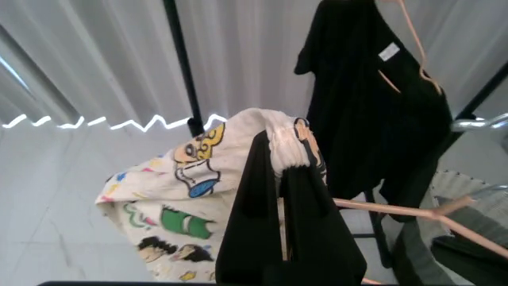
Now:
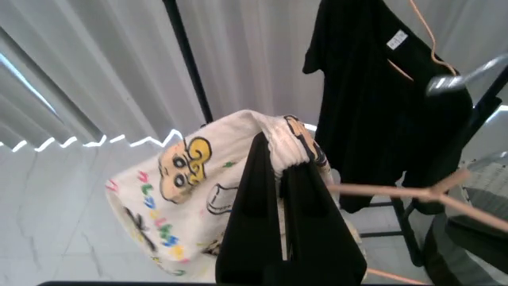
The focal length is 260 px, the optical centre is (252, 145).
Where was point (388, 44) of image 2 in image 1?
[380, 55]
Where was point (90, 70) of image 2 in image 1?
[70, 48]
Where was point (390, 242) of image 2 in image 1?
[362, 244]
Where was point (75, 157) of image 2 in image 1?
[48, 138]
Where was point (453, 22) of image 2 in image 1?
[438, 38]
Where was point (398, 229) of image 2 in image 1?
[371, 231]
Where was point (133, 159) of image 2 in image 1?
[112, 145]
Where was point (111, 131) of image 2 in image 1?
[90, 113]
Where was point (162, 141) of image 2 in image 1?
[144, 126]
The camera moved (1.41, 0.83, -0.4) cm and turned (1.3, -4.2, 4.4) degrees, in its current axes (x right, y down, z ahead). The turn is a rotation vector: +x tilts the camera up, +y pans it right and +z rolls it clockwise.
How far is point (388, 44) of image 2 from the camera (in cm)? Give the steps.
Match in image 1: (380, 55)
Lens distortion: small
With the camera's turn undone = (380, 55) rotated by (-1.3, 4.2, -4.4) degrees = (396, 48)
Shift in x = 396 - 388 = 8 px, too small to triangulate
Estimated depth: about 50.0 cm
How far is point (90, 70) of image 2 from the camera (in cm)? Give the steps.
Match in image 1: (70, 48)
Lens distortion: small
With the camera's turn undone = (70, 48) rotated by (-1.3, 4.2, -4.4) degrees = (92, 72)
Shift in x = 92 - 90 = 2 px, too small to triangulate
Estimated depth: about 127.1 cm
